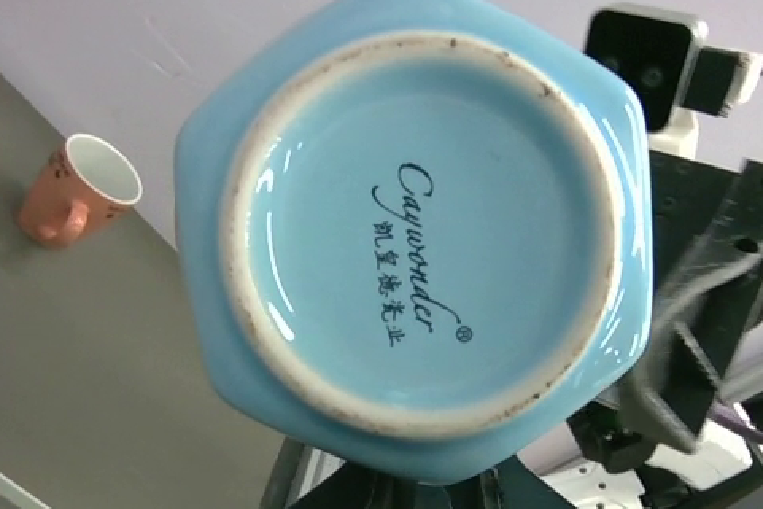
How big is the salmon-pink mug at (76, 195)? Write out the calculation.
Actual size ≈ 10.2 cm
Edge pixels: (34, 238), (120, 152)
Size in the image = sqrt((120 - 34)^2 + (238 - 152)^2) = 122 px
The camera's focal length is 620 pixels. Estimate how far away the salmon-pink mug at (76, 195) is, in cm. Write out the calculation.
Distance = focal length * actual size / size in the image = 620 * 10.2 / 122 = 51.8 cm
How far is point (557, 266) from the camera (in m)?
0.075
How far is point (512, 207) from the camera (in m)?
0.073
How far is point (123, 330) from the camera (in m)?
0.557
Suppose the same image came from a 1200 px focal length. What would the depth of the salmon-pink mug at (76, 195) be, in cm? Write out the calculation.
Distance = focal length * actual size / size in the image = 1200 * 10.2 / 122 = 100.3 cm
